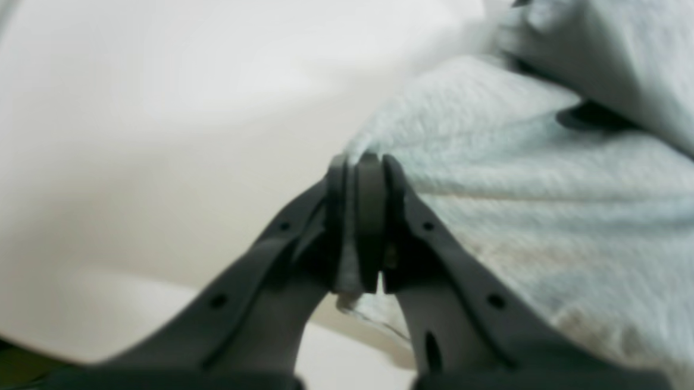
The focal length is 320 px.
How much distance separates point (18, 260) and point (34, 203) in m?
0.04

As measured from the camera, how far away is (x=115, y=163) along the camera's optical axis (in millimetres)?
240

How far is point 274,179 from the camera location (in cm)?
22.9

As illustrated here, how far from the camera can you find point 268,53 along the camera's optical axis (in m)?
0.26

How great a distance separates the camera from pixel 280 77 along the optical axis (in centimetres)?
25.2

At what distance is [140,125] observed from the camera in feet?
0.81

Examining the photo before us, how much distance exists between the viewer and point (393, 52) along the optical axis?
0.828 ft

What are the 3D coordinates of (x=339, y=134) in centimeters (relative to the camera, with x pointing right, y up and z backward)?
(-0.5, 4.4, -23.4)

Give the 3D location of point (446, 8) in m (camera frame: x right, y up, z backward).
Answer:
(0.082, 0.154, -0.261)

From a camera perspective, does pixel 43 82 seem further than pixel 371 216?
Yes

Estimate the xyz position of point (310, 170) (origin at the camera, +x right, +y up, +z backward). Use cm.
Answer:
(-2.5, 1.7, -22.8)

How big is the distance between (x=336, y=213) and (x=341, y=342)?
132mm

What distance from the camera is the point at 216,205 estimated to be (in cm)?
22.6

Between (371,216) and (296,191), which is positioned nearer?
(371,216)

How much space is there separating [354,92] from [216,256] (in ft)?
0.50

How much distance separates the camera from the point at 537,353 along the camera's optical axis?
50mm

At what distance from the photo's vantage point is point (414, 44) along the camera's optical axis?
253mm

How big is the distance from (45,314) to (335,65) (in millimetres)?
259

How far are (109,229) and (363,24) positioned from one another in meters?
0.24

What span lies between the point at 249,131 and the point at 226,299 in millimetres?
194

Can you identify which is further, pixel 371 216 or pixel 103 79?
pixel 103 79
